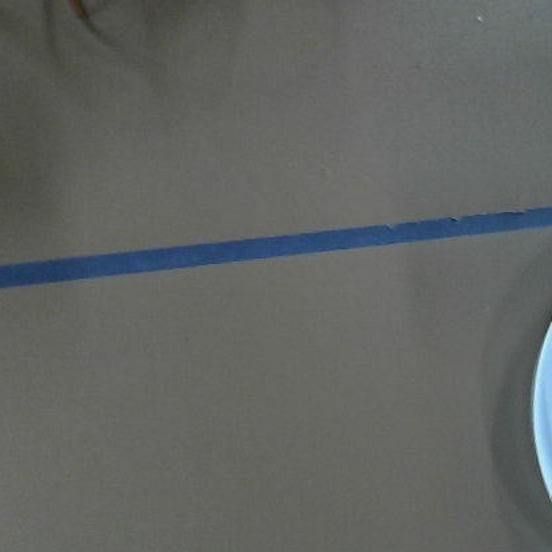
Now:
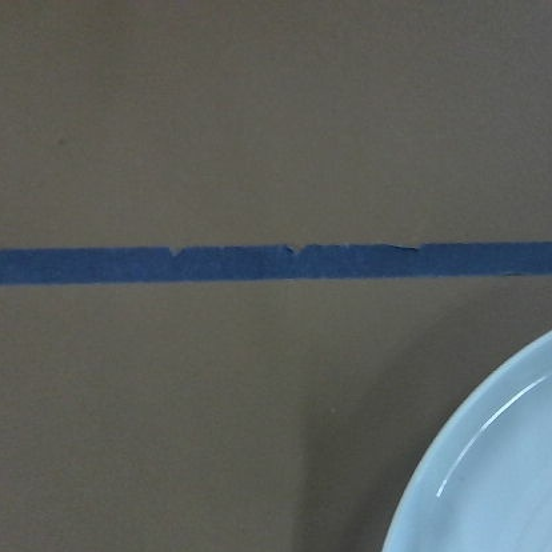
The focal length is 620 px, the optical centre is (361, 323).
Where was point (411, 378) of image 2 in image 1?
[528, 287]
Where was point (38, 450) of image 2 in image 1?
[331, 346]
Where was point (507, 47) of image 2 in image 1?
out of view
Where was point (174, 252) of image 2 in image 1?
[390, 227]
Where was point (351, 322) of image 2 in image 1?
[492, 258]
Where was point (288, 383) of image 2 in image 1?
[462, 296]
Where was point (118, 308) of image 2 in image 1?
[364, 262]
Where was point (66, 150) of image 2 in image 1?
[325, 174]
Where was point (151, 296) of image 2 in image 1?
[381, 253]
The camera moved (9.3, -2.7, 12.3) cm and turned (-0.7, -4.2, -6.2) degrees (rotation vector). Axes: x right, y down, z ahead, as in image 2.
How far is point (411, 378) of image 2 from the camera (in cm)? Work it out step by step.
Same point in image 1: (528, 287)
Lens distortion: small
With the camera's turn undone = (528, 287) rotated by (0.7, 4.2, 6.2) degrees = (581, 300)
Disparity in x = 581 - 411 = 170 px
Pixels from centre = 581 - 361 = 220 px
Depth = (focal length * move right - pixels from centre * move ahead) / disparity = (620 * 9.3 - 220 * 12.3) / 170 = (5766 - 2706) / 170 = 3060 / 170 = 18.0 cm
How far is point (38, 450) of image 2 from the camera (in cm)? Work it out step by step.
Same point in image 1: (331, 346)
Lens distortion: small
With the camera's turn undone = (331, 346) rotated by (0.7, 4.2, 6.2) degrees = (374, 337)
Disparity in x = 374 - 38 = 336 px
Pixels from centre = 374 - 361 = 13 px
Depth = (focal length * move right - pixels from centre * move ahead) / disparity = (620 * 9.3 - 13 * 12.3) / 336 = (5766 - 159.9) / 336 = 5606.1 / 336 = 16.7 cm
